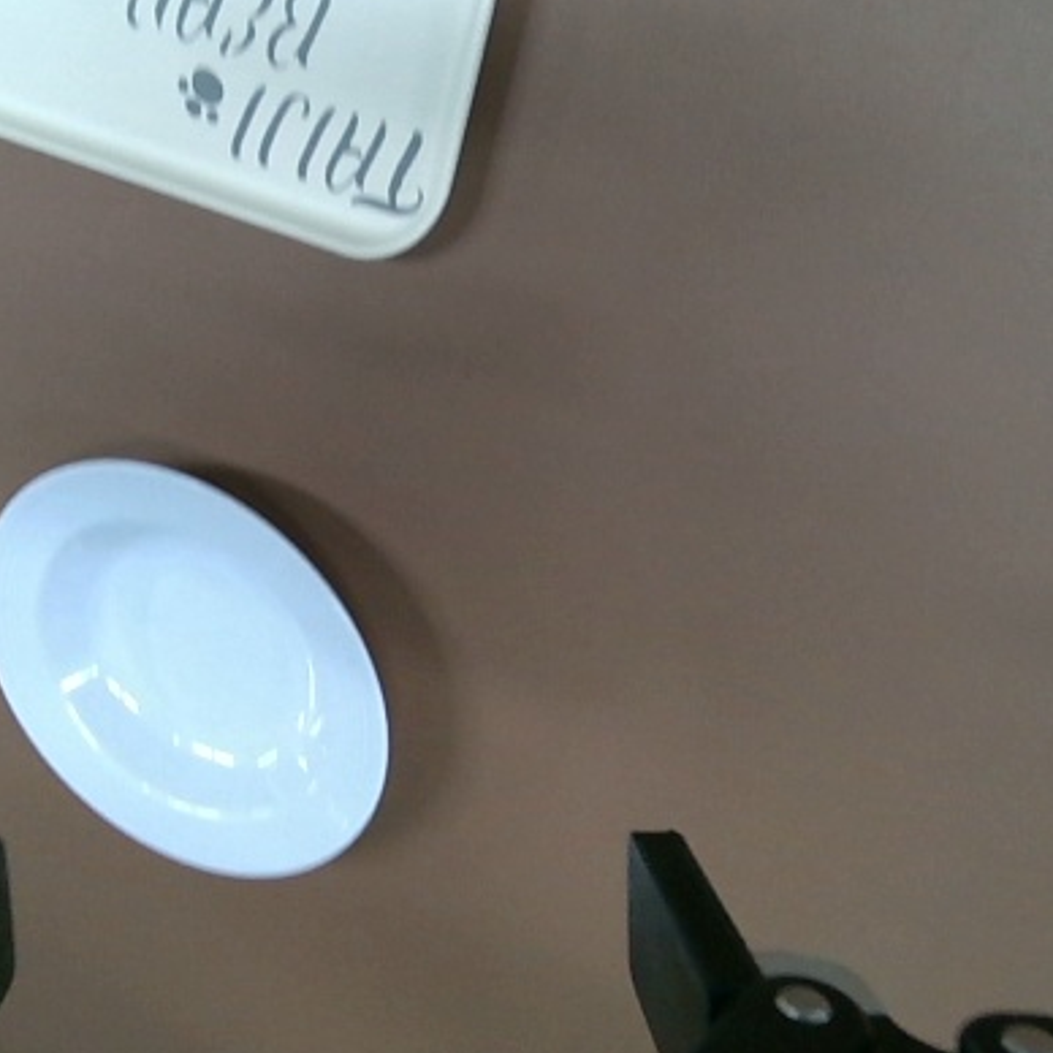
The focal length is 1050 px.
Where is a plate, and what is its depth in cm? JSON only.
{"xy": [183, 666], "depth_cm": 50.8}
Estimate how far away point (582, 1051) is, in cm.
51.6
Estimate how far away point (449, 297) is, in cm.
39.2
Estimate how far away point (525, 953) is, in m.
0.506
